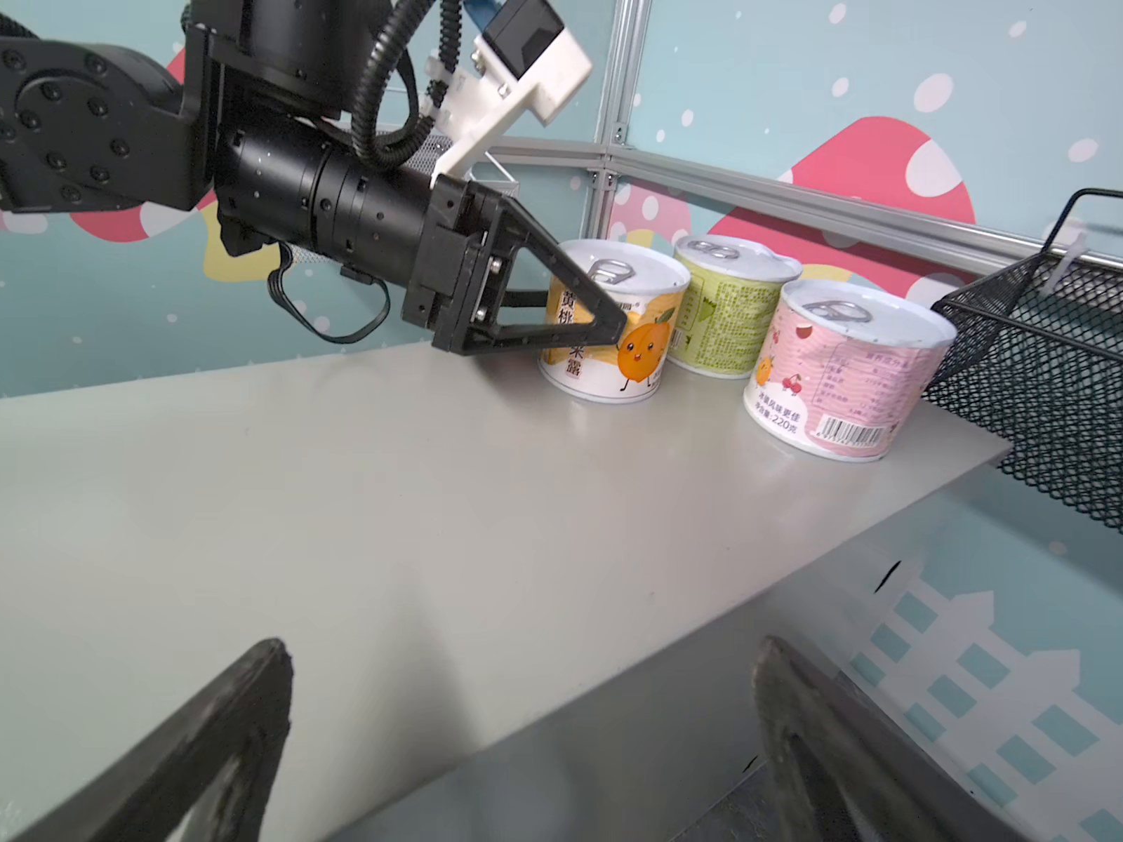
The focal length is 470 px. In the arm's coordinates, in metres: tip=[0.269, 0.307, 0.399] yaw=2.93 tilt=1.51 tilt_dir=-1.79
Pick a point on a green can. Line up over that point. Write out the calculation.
Green can: pixel (740, 273)
Spot straight below the gripper: (495, 775)
Error right in the image ≈ 0.124 m
Error up in the image ≈ 0.204 m
Image right, in the arm's axes = (cos(yaw), sin(yaw)) = (cos(2.93), sin(2.93)) = (-0.978, 0.210)
Image up, in the arm's axes = (-sin(yaw), cos(yaw)) = (-0.210, -0.978)
Move = error right × image right + error up × image up = 0.124 × (-0.978, 0.210) + 0.204 × (-0.210, -0.978) = (-0.164, -0.173) m
Goal = tip + move = (0.269, 0.307) + (-0.164, -0.173) = (0.105, 0.134) m
Length of the move = √((-0.164)² + (-0.173)²) = 0.238 m
Lined up to begin with (within 0.02 m)? 0.238 ≥ 0.02, so no
